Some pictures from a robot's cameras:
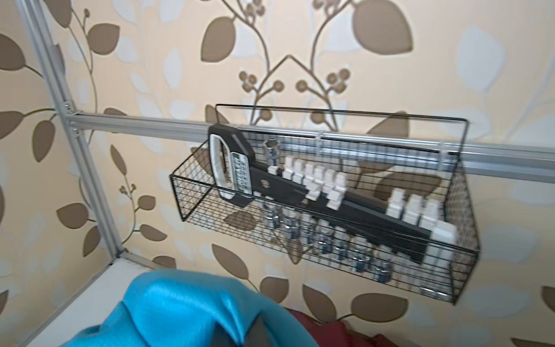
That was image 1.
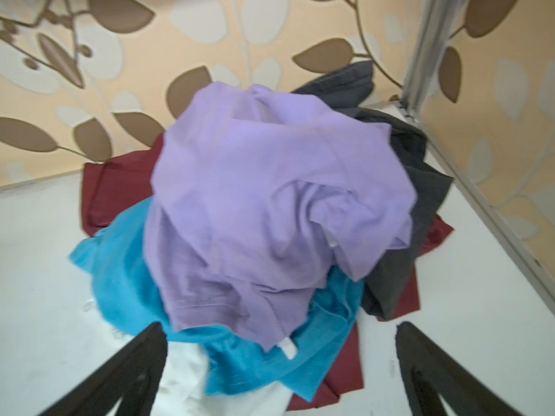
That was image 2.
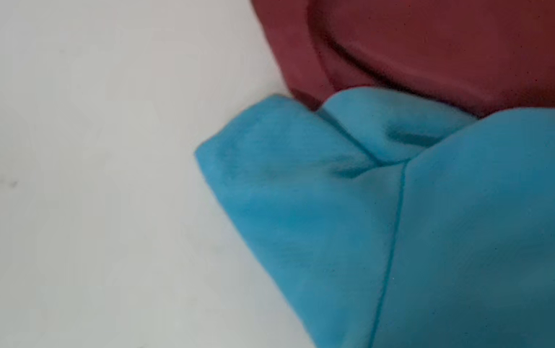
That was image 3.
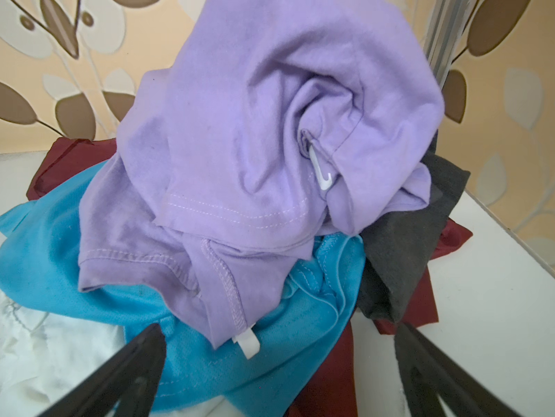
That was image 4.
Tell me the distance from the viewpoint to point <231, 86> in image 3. 17 cm
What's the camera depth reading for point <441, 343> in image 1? 59 cm
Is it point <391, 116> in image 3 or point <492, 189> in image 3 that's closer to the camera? point <492, 189> in image 3
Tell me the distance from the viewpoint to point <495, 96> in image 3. 14 cm
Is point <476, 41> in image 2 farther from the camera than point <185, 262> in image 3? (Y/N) Y
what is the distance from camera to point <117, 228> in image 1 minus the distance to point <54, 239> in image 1 14 cm
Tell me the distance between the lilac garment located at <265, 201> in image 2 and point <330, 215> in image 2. 5 cm
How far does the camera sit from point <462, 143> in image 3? 12 cm
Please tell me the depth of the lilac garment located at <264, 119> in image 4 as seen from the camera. 13 cm
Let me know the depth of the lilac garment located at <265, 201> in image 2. 18 cm
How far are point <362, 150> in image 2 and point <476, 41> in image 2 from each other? 34 cm
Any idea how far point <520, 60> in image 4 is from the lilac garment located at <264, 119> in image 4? 36 cm
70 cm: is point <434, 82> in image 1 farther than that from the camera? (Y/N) N
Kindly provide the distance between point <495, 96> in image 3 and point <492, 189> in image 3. 3 cm
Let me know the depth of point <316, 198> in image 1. 36 cm
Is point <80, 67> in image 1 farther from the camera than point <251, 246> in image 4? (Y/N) Y
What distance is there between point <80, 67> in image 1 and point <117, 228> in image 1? 46 cm
